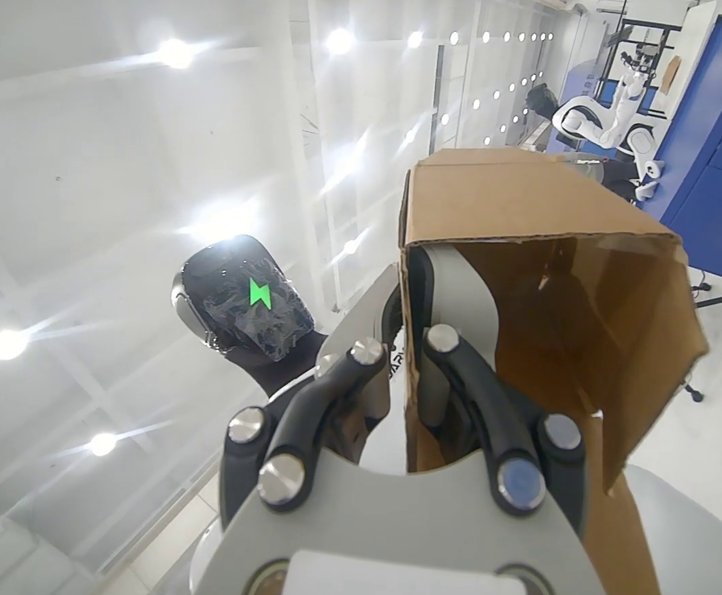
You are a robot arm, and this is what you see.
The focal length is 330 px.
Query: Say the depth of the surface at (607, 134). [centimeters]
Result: 170cm
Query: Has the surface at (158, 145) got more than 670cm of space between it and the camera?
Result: No
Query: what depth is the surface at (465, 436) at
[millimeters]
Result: 77mm
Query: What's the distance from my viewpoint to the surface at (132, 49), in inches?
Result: 90in
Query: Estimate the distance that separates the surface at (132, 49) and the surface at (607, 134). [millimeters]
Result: 3465mm
